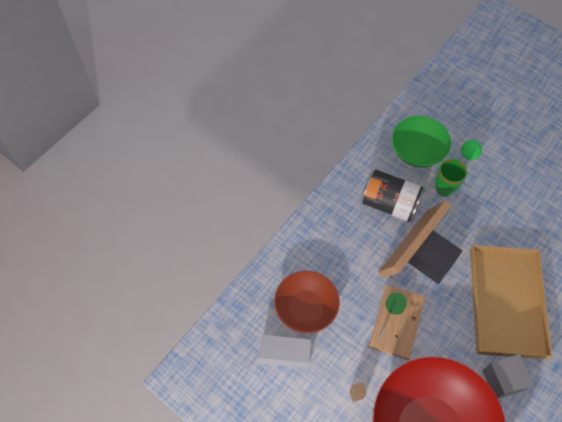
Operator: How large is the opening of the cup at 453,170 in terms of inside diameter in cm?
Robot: 4.9 cm
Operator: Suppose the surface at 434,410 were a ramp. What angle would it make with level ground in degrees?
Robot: 0 deg
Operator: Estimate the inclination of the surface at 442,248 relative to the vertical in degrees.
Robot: 90 deg
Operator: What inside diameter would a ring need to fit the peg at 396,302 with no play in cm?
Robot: 3.8 cm
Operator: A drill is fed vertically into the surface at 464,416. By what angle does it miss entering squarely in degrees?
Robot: 29 deg
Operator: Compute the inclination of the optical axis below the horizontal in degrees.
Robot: 63 deg
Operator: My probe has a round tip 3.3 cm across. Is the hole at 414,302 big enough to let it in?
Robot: no
